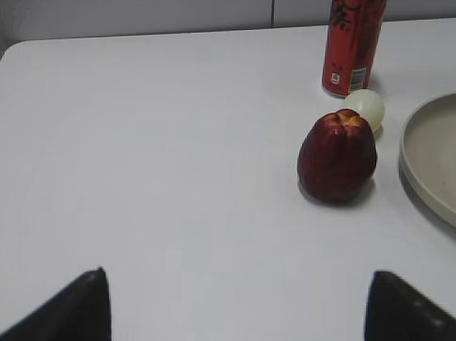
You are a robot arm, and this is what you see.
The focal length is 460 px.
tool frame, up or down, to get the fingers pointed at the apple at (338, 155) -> down
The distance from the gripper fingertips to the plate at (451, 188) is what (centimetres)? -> 40.3
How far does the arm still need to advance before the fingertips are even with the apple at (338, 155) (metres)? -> 0.300
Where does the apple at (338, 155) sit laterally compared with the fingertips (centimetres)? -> right: 9.5
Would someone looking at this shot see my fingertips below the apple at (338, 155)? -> yes
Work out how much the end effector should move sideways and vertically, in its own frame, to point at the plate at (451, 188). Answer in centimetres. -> right: 21.6; down: 9.2
